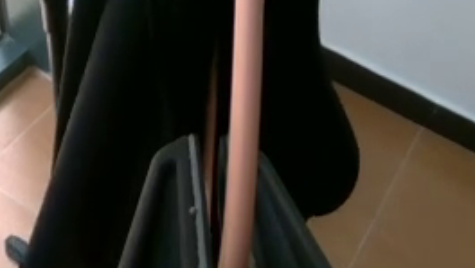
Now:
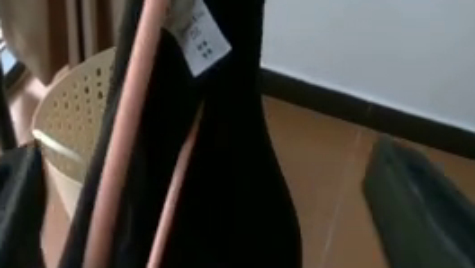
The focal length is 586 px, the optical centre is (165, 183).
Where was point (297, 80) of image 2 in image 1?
[361, 66]
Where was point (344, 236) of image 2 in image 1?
[382, 237]
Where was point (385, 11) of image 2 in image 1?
[474, 13]
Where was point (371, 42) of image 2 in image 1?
[451, 42]
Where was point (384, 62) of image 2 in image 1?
[460, 65]
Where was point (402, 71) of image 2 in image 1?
out of view
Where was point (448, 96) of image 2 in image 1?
out of view
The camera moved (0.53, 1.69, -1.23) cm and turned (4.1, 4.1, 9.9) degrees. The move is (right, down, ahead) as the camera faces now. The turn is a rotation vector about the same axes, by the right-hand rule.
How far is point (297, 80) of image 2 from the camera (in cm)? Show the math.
Same point in image 1: (361, 66)
Lens distortion: small
Without the rotation = (361, 66) rotated by (-4.1, -4.1, -9.9) degrees = (295, 84)
Disparity in y = 84 - 80 = 4 px, too small to triangulate
Depth ≈ 157.5 cm
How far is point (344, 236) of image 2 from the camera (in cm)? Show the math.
Same point in image 1: (382, 237)
Lens distortion: small
Without the rotation = (382, 237) rotated by (-4.1, -4.1, -9.9) degrees = (346, 244)
Disparity in y = 244 - 236 = 8 px, too small to triangulate
Depth ≈ 139.1 cm
